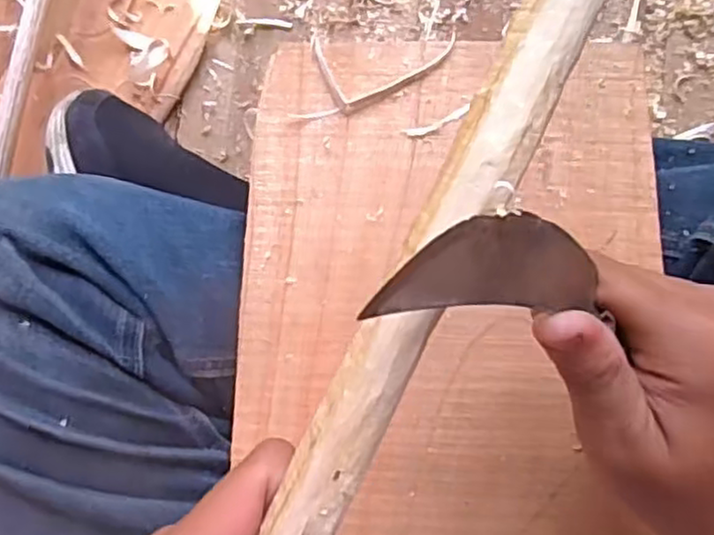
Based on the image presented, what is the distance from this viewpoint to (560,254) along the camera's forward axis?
0.619ft

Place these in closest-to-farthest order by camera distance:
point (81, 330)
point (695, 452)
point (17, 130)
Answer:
point (695, 452)
point (81, 330)
point (17, 130)

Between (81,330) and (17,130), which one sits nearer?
(81,330)

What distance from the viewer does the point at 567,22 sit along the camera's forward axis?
150 millimetres

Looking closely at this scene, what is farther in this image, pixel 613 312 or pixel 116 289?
pixel 116 289

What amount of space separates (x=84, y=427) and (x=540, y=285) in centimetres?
23.5

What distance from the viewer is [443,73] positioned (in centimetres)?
34.6

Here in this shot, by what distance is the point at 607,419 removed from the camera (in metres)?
0.212

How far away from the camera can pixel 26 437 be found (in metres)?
0.330

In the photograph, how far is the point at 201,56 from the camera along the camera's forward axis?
521 millimetres

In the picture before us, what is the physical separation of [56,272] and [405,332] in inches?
8.29

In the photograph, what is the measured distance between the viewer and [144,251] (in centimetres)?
34.3

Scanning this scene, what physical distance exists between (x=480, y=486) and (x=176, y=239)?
184mm

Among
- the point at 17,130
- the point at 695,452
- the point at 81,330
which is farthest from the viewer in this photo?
the point at 17,130

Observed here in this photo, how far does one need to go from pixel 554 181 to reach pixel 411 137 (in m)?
0.073

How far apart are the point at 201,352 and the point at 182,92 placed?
0.259m

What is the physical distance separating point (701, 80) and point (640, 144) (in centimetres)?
19.5

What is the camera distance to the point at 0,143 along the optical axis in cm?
48.1

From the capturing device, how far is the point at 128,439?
0.334 m

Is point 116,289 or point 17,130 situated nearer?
point 116,289

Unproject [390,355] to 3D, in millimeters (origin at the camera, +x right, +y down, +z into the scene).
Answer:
(8, 20, 172)

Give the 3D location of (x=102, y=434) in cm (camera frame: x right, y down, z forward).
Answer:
(-11.4, 7.3, 33.2)

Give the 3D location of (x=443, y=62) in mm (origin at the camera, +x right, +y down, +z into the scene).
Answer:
(44, -106, 347)
